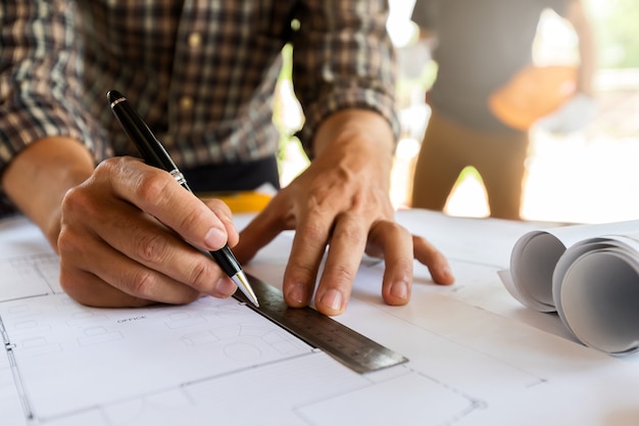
Seen from the camera, the orange object in background at (x=533, y=94) lies at a depth of 229 centimetres.
